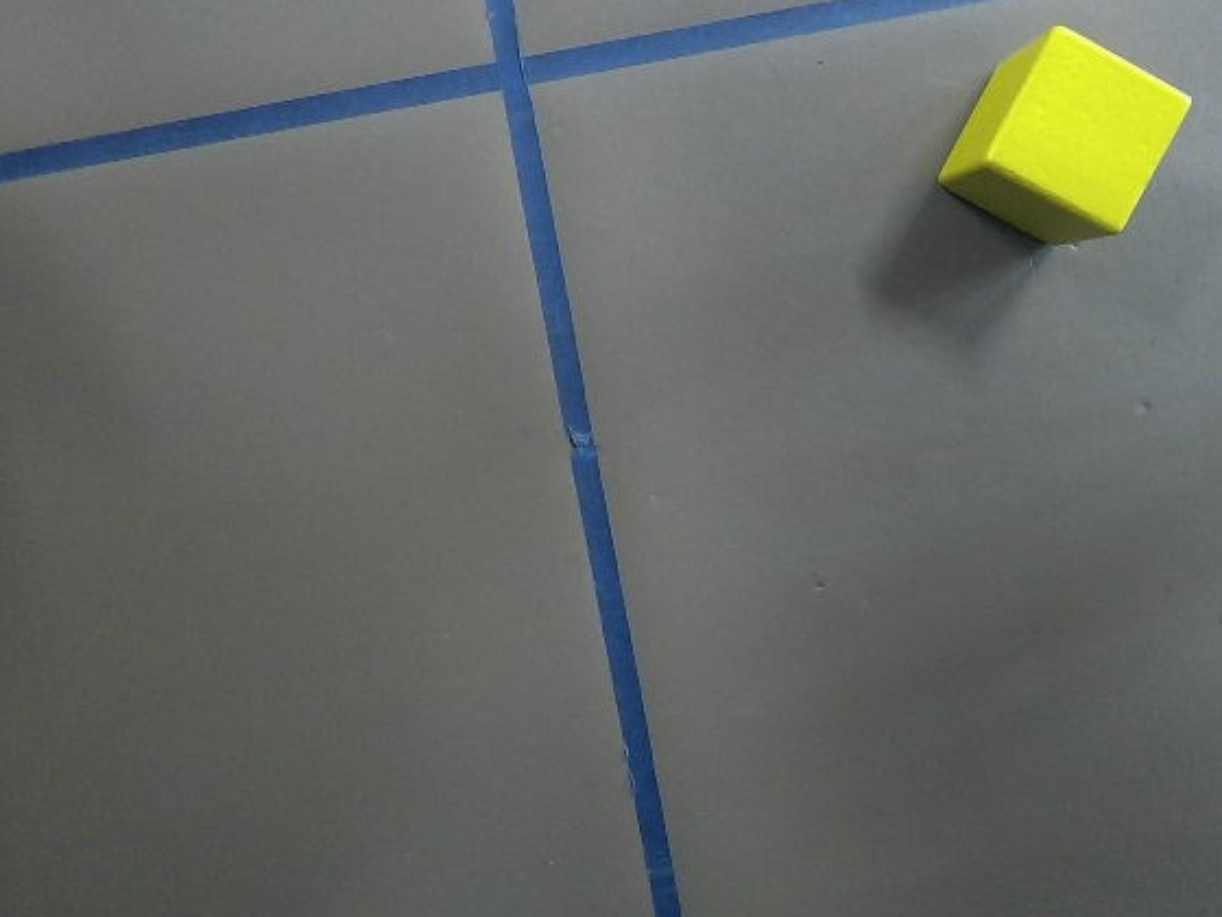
[request] To grasp the yellow block, what opening width is needed? Answer in a sentence.
[reply] It measures about 63 mm.
